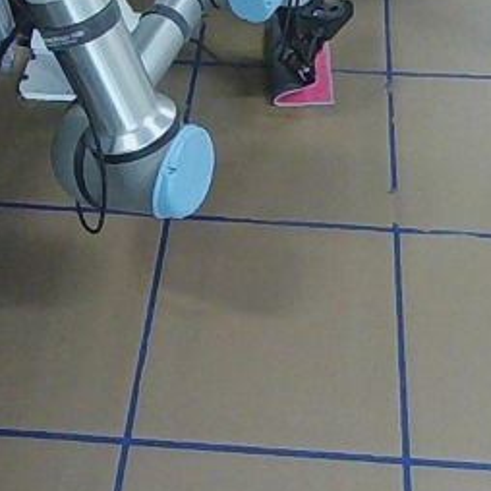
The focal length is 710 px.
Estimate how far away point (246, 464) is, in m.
1.003
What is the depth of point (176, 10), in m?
1.090
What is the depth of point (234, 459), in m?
1.006
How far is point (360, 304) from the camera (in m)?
1.153
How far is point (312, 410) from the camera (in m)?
1.049
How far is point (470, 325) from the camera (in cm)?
113.1
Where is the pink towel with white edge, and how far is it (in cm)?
(321, 91), 141.1 cm
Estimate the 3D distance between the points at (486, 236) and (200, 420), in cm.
57.9
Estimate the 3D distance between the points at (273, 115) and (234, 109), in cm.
7.8
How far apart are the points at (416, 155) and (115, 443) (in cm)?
74.3
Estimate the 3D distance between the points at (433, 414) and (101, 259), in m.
0.587
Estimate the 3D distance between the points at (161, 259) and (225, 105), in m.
0.380
